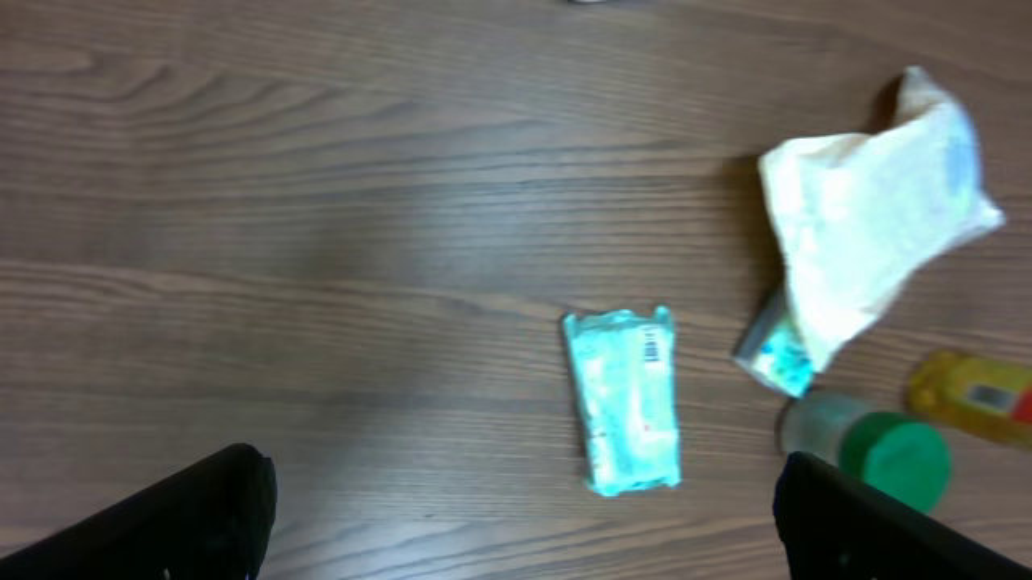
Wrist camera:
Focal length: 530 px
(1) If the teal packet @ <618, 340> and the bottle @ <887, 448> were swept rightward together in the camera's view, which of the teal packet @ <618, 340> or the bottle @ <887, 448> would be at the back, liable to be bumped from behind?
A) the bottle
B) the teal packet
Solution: B)
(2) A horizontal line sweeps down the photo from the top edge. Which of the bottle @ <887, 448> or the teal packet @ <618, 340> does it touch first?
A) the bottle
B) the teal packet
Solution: B)
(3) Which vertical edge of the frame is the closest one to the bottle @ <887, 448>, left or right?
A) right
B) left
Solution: A)
